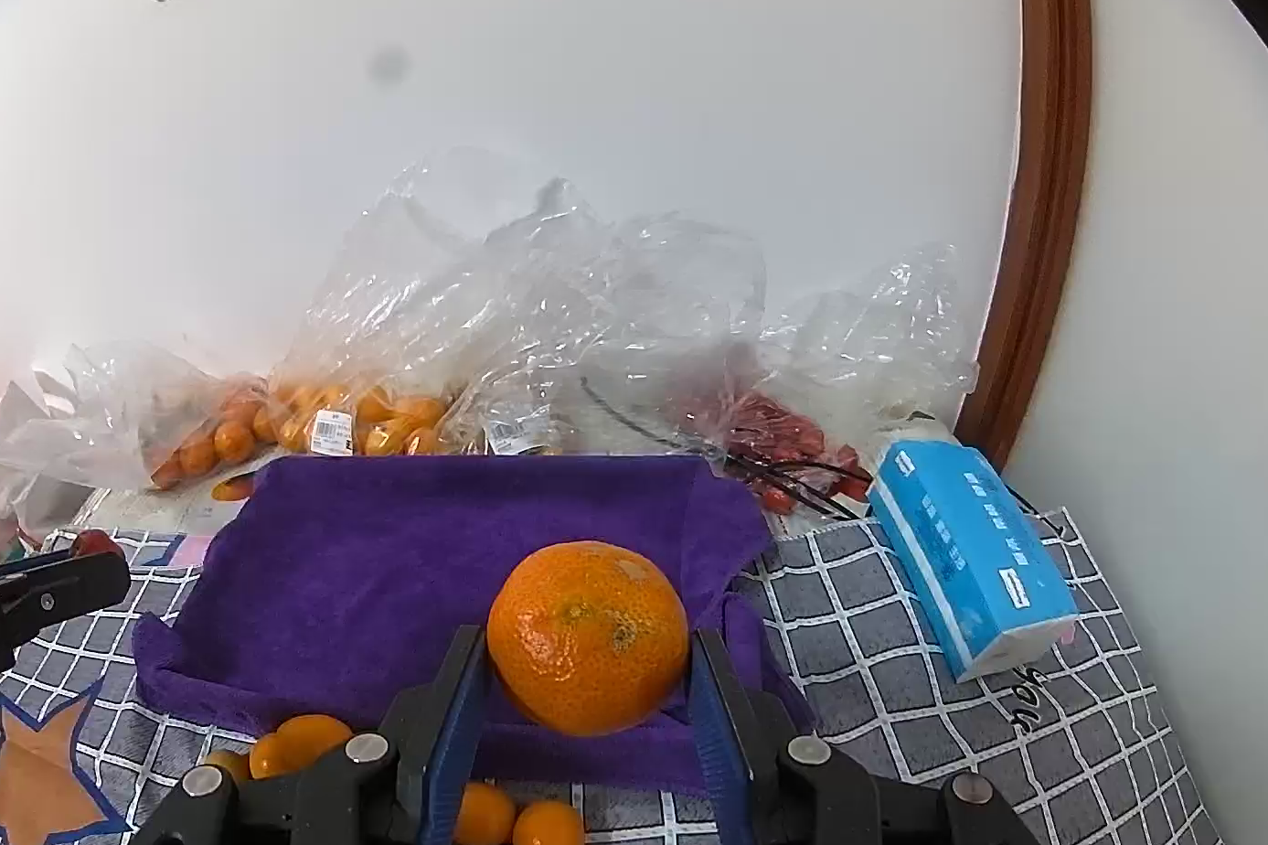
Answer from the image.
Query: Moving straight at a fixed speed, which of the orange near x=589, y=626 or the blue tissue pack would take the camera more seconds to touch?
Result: the blue tissue pack
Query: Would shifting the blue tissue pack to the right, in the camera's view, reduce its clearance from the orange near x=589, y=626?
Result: no
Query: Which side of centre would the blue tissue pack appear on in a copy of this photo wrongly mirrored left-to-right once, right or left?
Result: left
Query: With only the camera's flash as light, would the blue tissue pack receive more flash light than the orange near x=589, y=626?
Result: no
